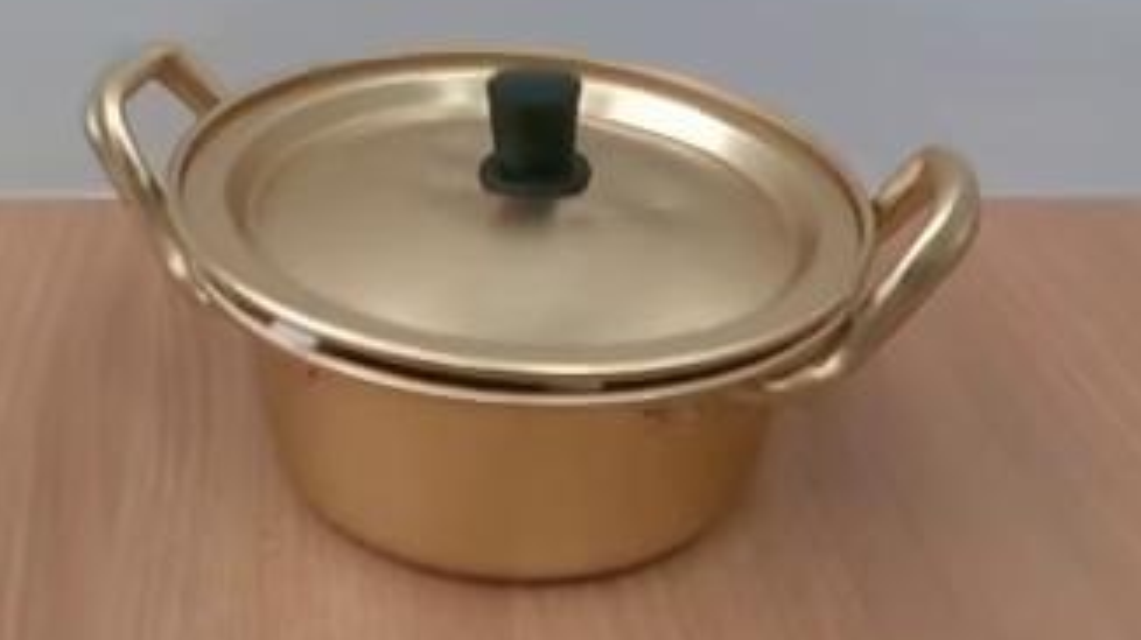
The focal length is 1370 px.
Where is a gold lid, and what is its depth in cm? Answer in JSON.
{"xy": [404, 211], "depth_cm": 32.0}
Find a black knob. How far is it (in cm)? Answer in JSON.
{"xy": [537, 159], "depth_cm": 32.3}
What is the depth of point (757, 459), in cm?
35.0
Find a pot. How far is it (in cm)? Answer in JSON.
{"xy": [537, 288], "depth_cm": 29.8}
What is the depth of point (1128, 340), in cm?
44.5
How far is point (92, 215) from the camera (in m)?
0.453
